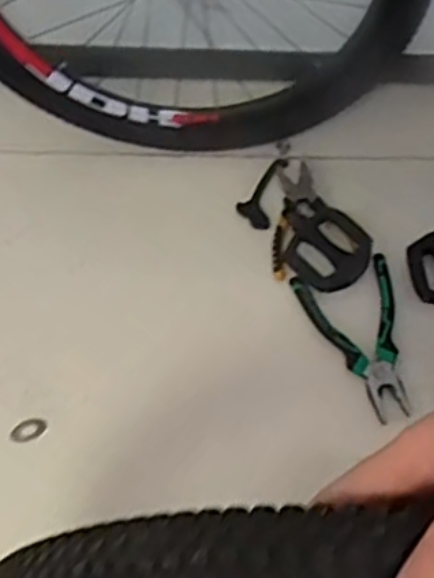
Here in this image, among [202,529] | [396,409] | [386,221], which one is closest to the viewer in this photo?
[202,529]

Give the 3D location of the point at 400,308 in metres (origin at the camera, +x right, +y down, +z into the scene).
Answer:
(0.203, 0.022, 0.864)

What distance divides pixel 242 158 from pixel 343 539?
721 mm

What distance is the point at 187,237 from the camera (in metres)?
0.905

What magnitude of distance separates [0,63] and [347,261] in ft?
1.444

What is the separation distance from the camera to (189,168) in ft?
3.098

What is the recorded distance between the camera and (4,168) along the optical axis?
0.945 meters

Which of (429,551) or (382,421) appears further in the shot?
(382,421)

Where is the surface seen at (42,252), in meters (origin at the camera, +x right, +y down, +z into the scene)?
(-0.191, -0.042, 0.909)

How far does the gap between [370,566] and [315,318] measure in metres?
0.589

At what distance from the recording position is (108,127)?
945 mm

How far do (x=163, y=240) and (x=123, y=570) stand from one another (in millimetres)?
599

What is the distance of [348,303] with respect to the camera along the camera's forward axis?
2.827 ft

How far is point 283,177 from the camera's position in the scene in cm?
94.8

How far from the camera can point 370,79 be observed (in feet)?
3.215

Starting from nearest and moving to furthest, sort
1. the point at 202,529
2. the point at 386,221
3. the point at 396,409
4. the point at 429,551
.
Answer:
the point at 429,551
the point at 202,529
the point at 396,409
the point at 386,221

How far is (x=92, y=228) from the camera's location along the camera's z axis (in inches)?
35.69

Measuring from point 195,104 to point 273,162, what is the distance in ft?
0.387

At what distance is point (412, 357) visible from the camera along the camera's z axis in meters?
0.832

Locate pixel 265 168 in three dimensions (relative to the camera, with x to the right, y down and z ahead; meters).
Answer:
(0.059, -0.148, 0.960)

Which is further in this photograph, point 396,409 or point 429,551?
point 396,409

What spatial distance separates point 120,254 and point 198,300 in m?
0.101

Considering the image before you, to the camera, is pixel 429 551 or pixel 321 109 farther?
pixel 321 109
